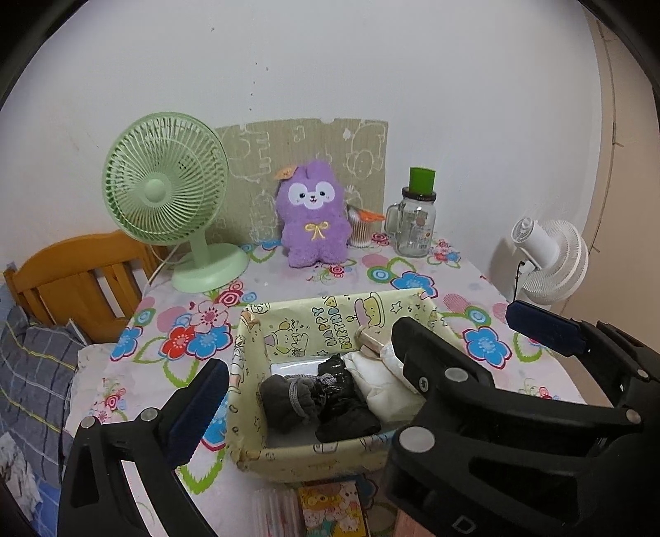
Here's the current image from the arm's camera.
Operator: I'm wondering how far the point at column 339, row 70 is from the point at column 253, row 143.
(A) 0.085 meters
(B) 0.049 meters
(C) 0.248 meters
(D) 0.145 meters
Robot: C
Operator: Camera-to-point at column 407, row 445 range?
(A) 0.042 meters
(B) 0.093 meters
(C) 0.139 meters
(D) 0.062 meters
Robot: A
Operator: what is distance of the point at column 253, row 143 to the camera
(A) 0.961 meters
(B) 0.460 meters
Robot: B
Operator: What is the distance between the camera and the point at column 521, row 273?
(A) 1.012 meters
(B) 0.614 meters
Robot: B
Operator: Distance of the point at column 339, row 70 from the lens?
(A) 0.656 meters
(B) 0.391 meters
(C) 0.233 meters
Robot: B
Operator: What is the distance between the camera and the point at column 218, row 141?
(A) 0.286 meters
(B) 0.430 meters
Robot: A
